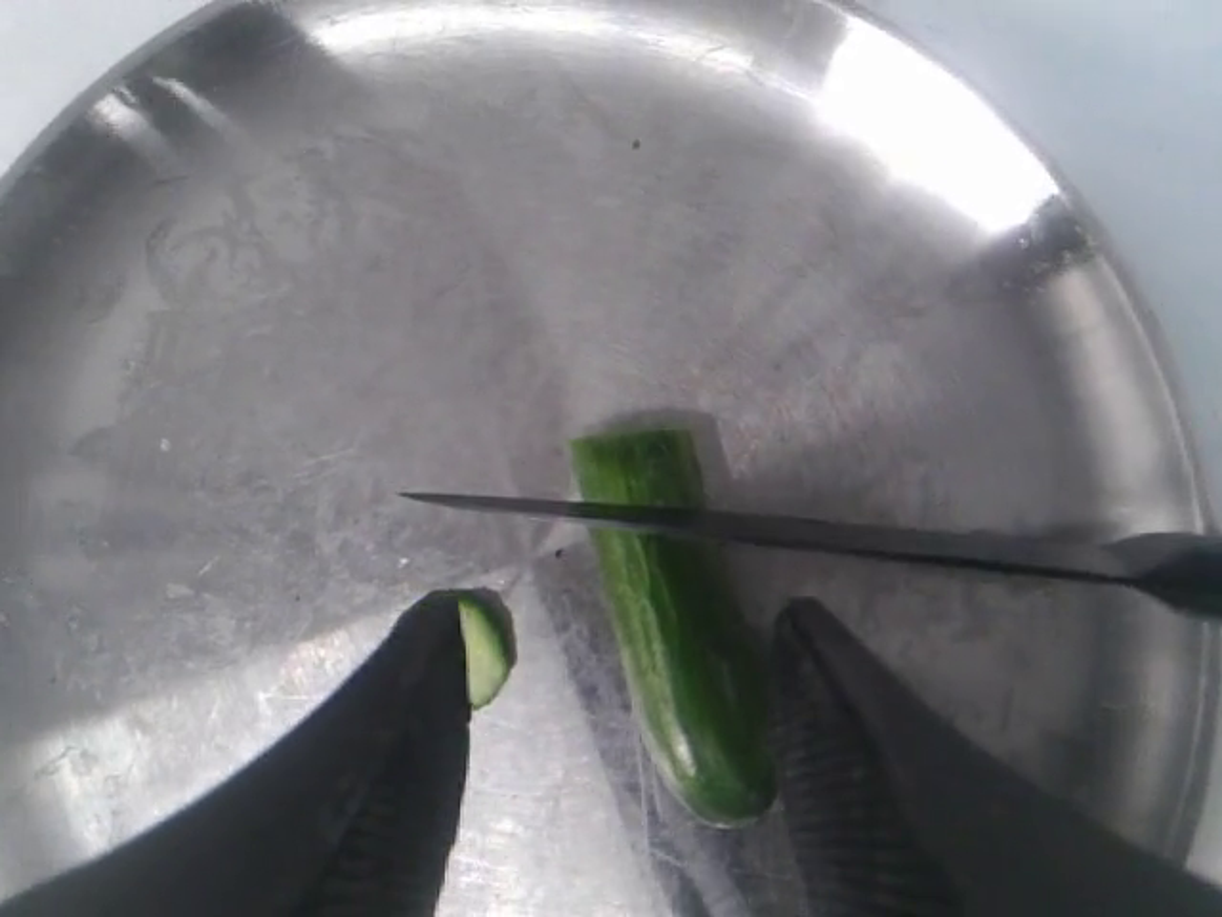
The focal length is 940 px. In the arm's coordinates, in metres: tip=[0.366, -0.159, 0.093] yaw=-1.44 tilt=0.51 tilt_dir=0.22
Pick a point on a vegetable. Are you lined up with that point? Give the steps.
Vegetable: pixel (673, 633)
Going straight down, the gripper lands at: (631, 629)
Error right in the image ≈ 0.008 m
Error up in the image ≈ 0.000 m
Image right, in the arm's axes = (cos(yaw), sin(yaw)) = (cos(-1.44), sin(-1.44)) = (0.130, -0.991)
Image up, in the arm's axes = (-sin(yaw), cos(yaw)) = (0.991, 0.130)
Move = error right × image right + error up × image up = 0.008 × (0.130, -0.991) + 0.000 × (0.991, 0.130) = (0.001, -0.008) m
New position = tip + move = (0.366, -0.159) + (0.001, -0.008) = (0.367, -0.167) m
Length of the move = √(0.001² + (-0.008)²) = 0.008 m
Lined up (within 0.02 m)? 0.008 < 0.02, so yes
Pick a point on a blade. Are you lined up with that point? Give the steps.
Blade: pixel (802, 537)
Going straight down, the gripper lands at: (631, 629)
Error right in the image ≈ 0.035 m
Error up in the image ≈ 0.018 m
Image right, in the arm's axes = (cos(yaw), sin(yaw)) = (cos(-1.44), sin(-1.44)) = (0.130, -0.991)
Image up, in the arm's axes = (-sin(yaw), cos(yaw)) = (0.991, 0.130)
Move = error right × image right + error up × image up = 0.035 × (0.130, -0.991) + 0.018 × (0.991, 0.130) = (0.022, -0.032) m
New position = tip + move = (0.366, -0.159) + (0.022, -0.032) = (0.388, -0.191) m
Length of the move = √(0.022² + (-0.032)²) = 0.039 m
Lined up (within 0.02 m)? 0.039 ≥ 0.02, so no
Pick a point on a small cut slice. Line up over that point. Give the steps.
Small cut slice: pixel (487, 648)
Going straight down, the gripper lands at: (631, 629)
Error right in the image ≈ -0.028 m
Error up in the image ≈ -0.004 m
Image right, in the arm's axes = (cos(yaw), sin(yaw)) = (cos(-1.44), sin(-1.44)) = (0.130, -0.991)
Image up, in the arm's axes = (-sin(yaw), cos(yaw)) = (0.991, 0.130)
Move = error right × image right + error up × image up = -0.028 × (0.130, -0.991) + (-0.004) × (0.991, 0.130) = (-0.008, 0.027) m
New position = tip + move = (0.366, -0.159) + (-0.008, 0.027) = (0.358, -0.132) m
Length of the move = √((-0.008)² + 0.027²) = 0.028 m
Already lined up (within 0.02 m)? 0.028 ≥ 0.02, so no
